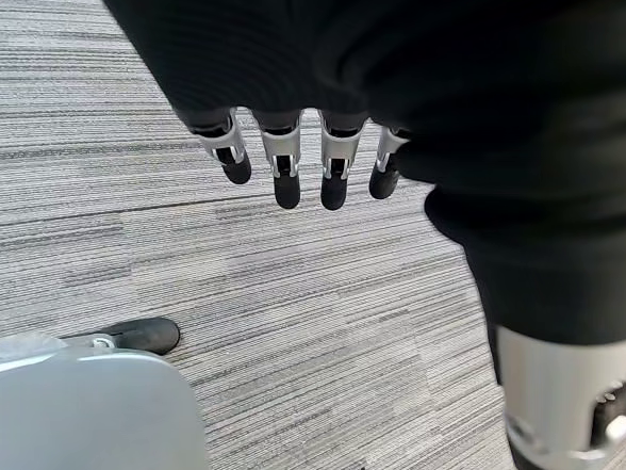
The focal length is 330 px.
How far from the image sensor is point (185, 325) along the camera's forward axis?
1.644 feet

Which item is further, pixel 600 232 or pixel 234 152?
pixel 234 152

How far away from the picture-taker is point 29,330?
434 mm

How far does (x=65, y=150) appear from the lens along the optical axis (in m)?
0.482

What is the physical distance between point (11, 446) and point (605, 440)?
143 mm

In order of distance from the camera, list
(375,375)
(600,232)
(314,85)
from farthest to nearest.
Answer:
(375,375)
(314,85)
(600,232)

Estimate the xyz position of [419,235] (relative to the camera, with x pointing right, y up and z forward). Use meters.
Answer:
(0.230, -0.001, 0.709)

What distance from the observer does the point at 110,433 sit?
4.05 inches

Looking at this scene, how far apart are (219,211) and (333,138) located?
1.426 ft

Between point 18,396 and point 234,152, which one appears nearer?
point 18,396

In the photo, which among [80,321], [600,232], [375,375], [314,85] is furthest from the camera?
[375,375]

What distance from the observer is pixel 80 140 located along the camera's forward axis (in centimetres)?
49.0

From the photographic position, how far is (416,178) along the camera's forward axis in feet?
0.219

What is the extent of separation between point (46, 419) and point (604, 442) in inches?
5.38

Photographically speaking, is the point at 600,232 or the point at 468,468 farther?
the point at 468,468

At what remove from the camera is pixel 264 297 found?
553mm

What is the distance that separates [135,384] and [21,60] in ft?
1.926

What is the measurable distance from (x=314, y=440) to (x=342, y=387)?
0.315 feet

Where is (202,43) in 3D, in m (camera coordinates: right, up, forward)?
(-0.021, 0.037, 0.067)

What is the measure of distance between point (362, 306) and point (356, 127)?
0.533 m

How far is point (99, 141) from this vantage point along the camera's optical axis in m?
0.499

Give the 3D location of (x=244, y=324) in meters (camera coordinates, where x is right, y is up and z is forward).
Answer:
(-0.110, -0.145, 0.535)

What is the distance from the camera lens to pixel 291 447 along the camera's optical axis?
53.8 cm
